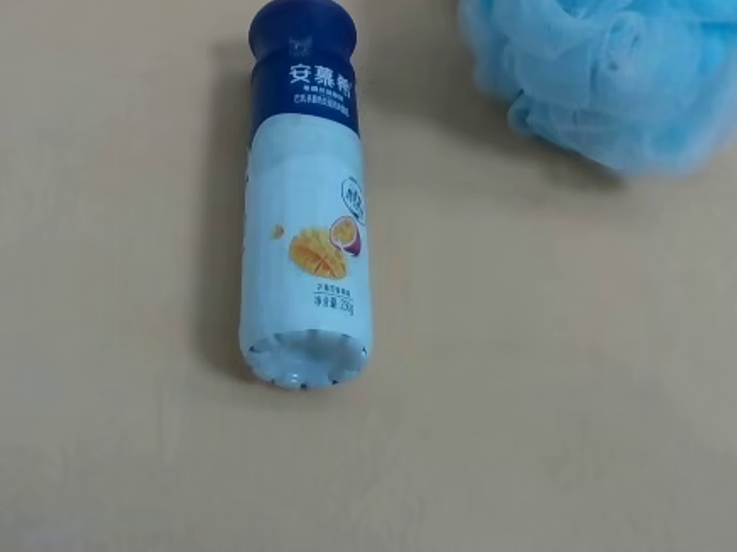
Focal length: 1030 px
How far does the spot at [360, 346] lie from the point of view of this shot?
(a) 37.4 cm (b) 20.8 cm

(a)

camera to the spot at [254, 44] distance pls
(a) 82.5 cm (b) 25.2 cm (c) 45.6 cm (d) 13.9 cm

(c)

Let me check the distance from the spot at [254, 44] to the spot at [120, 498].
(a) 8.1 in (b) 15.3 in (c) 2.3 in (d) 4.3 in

(a)

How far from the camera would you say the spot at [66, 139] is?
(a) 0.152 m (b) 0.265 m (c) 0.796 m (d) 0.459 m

(d)

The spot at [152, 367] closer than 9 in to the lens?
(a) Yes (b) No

(b)

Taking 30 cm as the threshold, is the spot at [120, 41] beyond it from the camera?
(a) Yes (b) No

(a)

